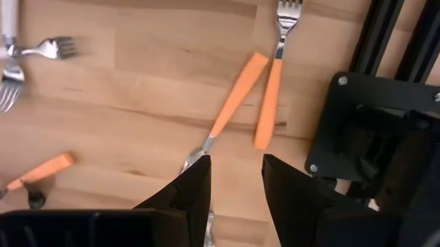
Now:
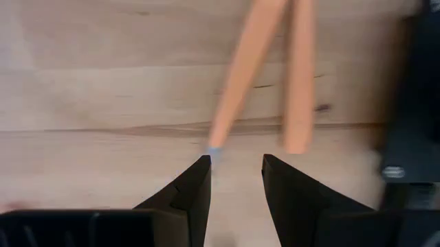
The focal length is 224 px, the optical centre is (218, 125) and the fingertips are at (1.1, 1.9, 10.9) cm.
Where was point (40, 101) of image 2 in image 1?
[110, 87]
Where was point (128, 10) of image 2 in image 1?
[180, 47]
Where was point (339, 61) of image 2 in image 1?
[294, 99]
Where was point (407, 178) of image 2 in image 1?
[319, 173]
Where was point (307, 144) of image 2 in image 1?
[269, 144]
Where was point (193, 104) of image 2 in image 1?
[205, 108]
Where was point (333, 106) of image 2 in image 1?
[287, 124]
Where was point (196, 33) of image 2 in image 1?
[215, 67]
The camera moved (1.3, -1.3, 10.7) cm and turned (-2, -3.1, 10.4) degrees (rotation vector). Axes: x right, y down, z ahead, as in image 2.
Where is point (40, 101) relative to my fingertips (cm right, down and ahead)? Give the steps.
Match in image 1: (110, 87)
Lens distortion: small
Corrected for the turn = (110, 87) rotated by (2, 3.1, -10.4) degrees = (118, 99)
Shift in x = 118 − 40 = 78 px
Pixels from centre = 118 − 218 = -100 px
Depth = (focal length × move right − pixels from centre × move ahead) ÷ shift = (224 × 1.3 − (-100) × 10.7) ÷ 78 = (291.2 − (-1070)) ÷ 78 = 1361.2 ÷ 78 = 17.5 cm
Right of the camera ≈ -14.1 cm
Down from the camera ≈ -1.9 cm
Offset = (right, down, depth) − fingertips = (-14.1, -1.9, 17.5) − (1.1, 1.9, 10.9) = (-15.2, -3.8, 6.6) cm
Is that point where the fingertips would close? no
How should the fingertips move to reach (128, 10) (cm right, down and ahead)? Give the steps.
Match in image 1: (180, 47)
Lens distortion: small
Corrected for the turn = (180, 47) rotated by (2, 3.1, -10.4) degrees = (178, 46)
Shift in x = 178 − 128 = 50 px
Pixels from centre = 178 − 218 = -40 px
Depth = (focal length × move right − pixels from centre × move ahead) ÷ shift = (224 × 1.3 − (-40) × 10.7) ÷ 50 = (291.2 − (-428)) ÷ 50 = 719.2 ÷ 50 = 14.4 cm
Right of the camera = (x − centre x) × depth ÷ focal length = (128 − 218) × 14.4 ÷ 224 = -5.8 cm
Down from the camera = (y − centre y) × depth ÷ focal length = (10 − 125) × 14.4 ÷ 224 = -7.4 cm
Offset = (right, down, depth) − fingertips = (-5.8, -7.4, 14.4) − (1.1, 1.9, 10.9) = (-6.9, -9.3, 3.5) cm
Is that point where the fingertips would close? no
